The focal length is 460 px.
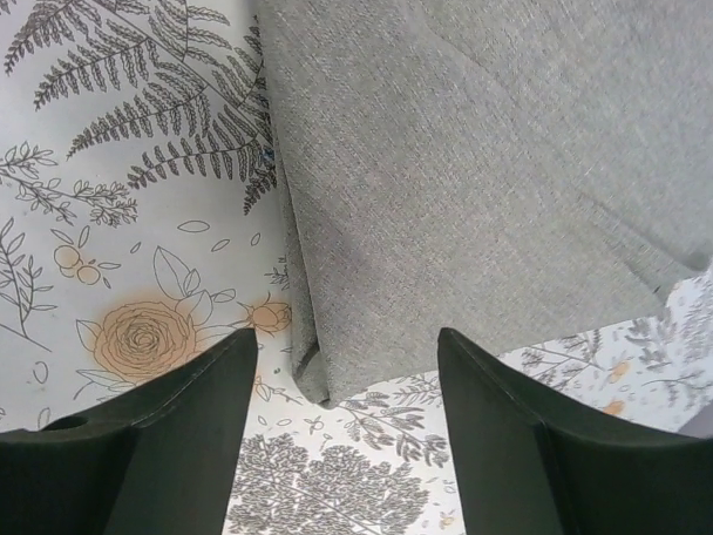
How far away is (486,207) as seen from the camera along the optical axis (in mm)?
221

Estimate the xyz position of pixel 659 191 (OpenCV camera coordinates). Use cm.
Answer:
(17.5, -4.4, 26.7)

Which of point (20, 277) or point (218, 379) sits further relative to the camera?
point (20, 277)

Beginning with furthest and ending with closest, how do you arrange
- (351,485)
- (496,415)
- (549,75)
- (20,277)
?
1. (351,485)
2. (549,75)
3. (20,277)
4. (496,415)

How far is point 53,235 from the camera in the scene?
0.17 metres

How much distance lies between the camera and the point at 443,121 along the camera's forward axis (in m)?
0.19

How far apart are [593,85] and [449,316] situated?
0.13 m

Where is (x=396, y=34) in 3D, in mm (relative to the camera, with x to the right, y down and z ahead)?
(14, -81, 162)

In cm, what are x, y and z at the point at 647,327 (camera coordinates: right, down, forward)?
(20.0, 4.2, 31.6)

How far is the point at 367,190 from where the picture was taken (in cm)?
18.3

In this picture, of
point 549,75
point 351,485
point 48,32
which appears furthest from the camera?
point 351,485

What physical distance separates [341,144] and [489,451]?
0.12 metres

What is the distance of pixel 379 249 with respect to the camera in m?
0.20

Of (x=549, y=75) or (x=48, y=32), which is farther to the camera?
(x=549, y=75)

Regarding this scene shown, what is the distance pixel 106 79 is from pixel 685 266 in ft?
1.00

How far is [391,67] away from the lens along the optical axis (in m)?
0.17

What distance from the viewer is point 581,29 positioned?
20.7 centimetres

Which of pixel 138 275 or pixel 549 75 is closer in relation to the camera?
pixel 138 275

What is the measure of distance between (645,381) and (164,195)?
1.148ft

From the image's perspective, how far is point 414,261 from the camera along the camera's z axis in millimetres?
210

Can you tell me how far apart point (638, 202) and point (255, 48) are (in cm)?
22.4

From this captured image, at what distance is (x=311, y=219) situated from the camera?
172 mm

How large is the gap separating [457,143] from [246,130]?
3.46 inches
